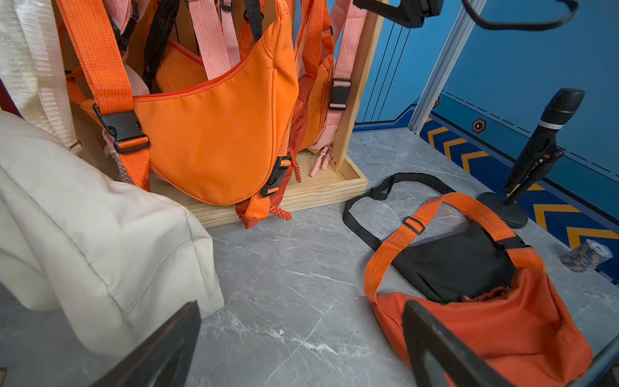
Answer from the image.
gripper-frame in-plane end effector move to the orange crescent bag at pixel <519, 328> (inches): right by 12.8 / down by 9.2
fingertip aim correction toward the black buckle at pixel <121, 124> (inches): left by 9.4 / up by 1.2
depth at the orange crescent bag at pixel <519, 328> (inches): 12.8
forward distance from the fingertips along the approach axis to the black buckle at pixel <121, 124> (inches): 9.0
